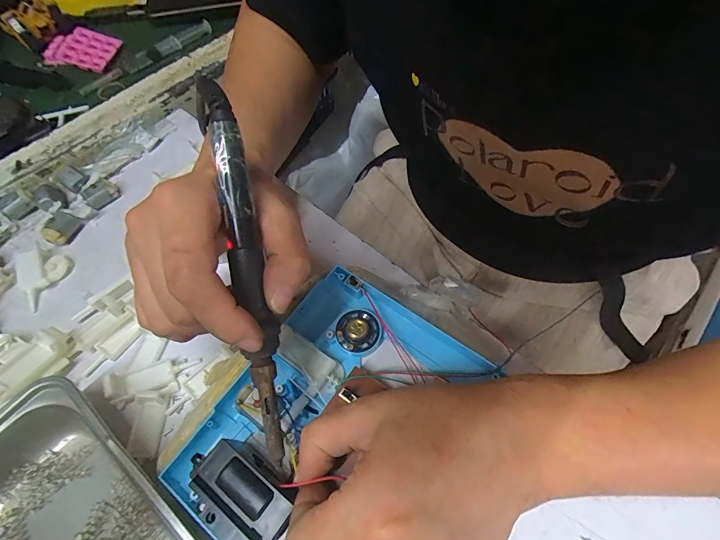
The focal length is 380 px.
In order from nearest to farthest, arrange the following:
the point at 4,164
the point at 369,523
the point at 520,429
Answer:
the point at 369,523, the point at 520,429, the point at 4,164

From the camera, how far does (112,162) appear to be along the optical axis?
37.7cm

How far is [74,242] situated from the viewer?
1.091 ft

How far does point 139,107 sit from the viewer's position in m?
0.397

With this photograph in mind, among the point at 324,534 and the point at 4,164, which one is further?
the point at 4,164

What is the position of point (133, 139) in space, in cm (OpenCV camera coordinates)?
(-23.2, -13.4, 38.5)

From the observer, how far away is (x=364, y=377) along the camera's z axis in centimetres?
22.7

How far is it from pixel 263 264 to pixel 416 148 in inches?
10.87

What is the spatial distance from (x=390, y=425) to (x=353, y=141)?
0.711 meters

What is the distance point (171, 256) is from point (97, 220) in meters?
0.254

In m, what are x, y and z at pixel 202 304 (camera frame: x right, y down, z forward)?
(-0.065, 0.014, 0.154)

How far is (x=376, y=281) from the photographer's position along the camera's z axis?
26.8cm

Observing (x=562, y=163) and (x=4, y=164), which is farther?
(x=4, y=164)

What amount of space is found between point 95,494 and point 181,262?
7.57 inches

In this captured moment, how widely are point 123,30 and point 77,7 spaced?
7.5cm

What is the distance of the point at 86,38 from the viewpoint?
0.451m

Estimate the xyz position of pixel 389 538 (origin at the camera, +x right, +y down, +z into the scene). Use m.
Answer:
(0.010, 0.094, 0.131)

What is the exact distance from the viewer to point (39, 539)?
0.224m

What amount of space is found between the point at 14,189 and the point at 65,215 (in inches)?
2.58

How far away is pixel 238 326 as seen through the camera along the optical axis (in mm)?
163

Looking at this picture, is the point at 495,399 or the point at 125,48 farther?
the point at 125,48

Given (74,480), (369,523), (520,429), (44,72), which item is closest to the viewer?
(369,523)

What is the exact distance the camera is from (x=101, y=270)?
0.326 metres
